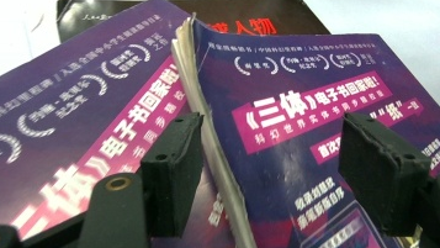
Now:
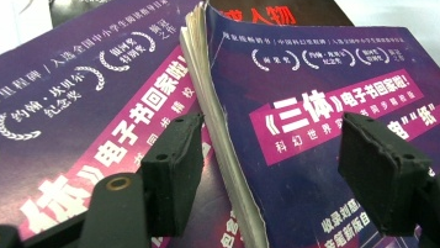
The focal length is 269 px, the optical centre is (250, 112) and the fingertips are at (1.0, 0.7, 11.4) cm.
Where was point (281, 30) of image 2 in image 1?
[262, 39]
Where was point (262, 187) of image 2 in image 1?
[242, 172]
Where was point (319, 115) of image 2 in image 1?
[295, 112]
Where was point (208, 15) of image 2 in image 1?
[195, 28]
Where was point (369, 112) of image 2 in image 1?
[340, 109]
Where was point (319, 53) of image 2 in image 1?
[296, 59]
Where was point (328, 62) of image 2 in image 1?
[304, 66]
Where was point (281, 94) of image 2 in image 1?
[261, 94]
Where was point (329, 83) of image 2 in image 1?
[305, 84]
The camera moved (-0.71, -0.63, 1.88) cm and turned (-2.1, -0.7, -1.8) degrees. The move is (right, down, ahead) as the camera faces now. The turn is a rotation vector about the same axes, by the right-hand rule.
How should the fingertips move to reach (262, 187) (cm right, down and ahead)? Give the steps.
Match in image 1: (242, 172)
Lens distortion: small
With the camera's turn undone = (242, 172) rotated by (2.1, 0.7, 1.8) degrees = (244, 161)
Shift in y = 161 - 187 = -26 px
Pixels from centre = 161 - 112 = 49 px
Depth = (focal length × move down - pixels from centre × move ahead) / shift = (269 × (-0.63) - 49 × 1.88) / (-26) = (-169.47 - 92.12) / (-26) = -261.59 / (-26) = 10.1 cm
Right of the camera = (x - centre x) × depth / focal length = (262 - 250) × 10.1 / 269 = 0.5 cm
Down from the camera = (y - centre y) × depth / focal length = (187 - 112) × 10.1 / 269 = 2.8 cm
From the fingertips = (right, down, depth) - fingertips = (0.5, 2.8, 10.1) - (1.0, 0.7, 11.4) = (-0.5, 2.1, -1.3) cm
Between the fingers? maybe
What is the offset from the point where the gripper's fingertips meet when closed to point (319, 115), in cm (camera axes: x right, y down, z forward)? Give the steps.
Match in image 1: (295, 112)
Lens distortion: small
With the camera's turn undone = (295, 112) rotated by (2.1, 0.7, 1.8) degrees = (299, 104)
Shift in x = 299 - 319 = -20 px
Pixels from centre = 299 - 250 = 49 px
Depth = (focal length × move right - pixels from centre × move ahead) / shift = (269 × (-0.71) - 49 × 1.88) / (-20) = (-190.99 - 92.12) / (-20) = -283.11 / (-20) = 14.2 cm
Right of the camera = (x - centre x) × depth / focal length = (319 - 250) × 14.2 / 269 = 3.6 cm
Down from the camera = (y - centre y) × depth / focal length = (115 - 112) × 14.2 / 269 = 0.2 cm
From the fingertips = (right, down, depth) - fingertips = (3.6, 0.2, 14.2) - (1.0, 0.7, 11.4) = (2.6, -0.5, 2.8) cm
Between the fingers? no
